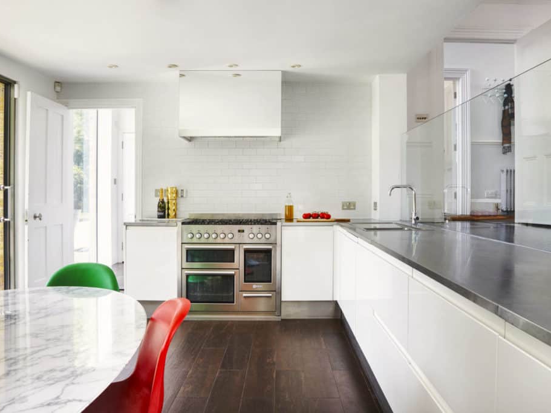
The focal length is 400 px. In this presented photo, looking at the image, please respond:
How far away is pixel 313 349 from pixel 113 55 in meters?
3.12

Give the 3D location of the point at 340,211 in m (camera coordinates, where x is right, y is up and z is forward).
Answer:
(0.73, -0.06, 4.52)

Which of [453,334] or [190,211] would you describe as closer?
[453,334]

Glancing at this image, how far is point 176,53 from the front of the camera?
3.59 meters

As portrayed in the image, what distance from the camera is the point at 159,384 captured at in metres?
1.17

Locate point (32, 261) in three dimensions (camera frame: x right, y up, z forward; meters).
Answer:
(-2.37, -0.54, 3.87)

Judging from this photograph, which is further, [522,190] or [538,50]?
[538,50]

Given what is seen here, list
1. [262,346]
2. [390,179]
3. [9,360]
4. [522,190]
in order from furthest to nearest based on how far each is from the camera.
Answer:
[390,179], [262,346], [522,190], [9,360]

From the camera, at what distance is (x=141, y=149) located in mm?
4516

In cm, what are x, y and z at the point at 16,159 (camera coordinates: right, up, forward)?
(-253, 46, 386)

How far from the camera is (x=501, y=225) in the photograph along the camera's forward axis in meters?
2.53

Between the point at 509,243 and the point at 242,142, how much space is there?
3100 mm

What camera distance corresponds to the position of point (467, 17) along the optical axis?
14.1 ft

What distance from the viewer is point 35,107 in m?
3.90

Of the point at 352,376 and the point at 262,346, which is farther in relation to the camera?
the point at 262,346

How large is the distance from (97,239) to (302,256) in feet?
13.0

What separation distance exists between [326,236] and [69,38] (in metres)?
2.83

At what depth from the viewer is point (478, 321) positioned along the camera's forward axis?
3.36 feet

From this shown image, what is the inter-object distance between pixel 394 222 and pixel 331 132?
4.18 feet

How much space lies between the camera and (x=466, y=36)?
434 centimetres

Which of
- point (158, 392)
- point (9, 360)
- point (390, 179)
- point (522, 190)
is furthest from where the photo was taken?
point (390, 179)

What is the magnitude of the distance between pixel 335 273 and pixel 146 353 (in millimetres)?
2679

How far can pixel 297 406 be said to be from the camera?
7.40 ft
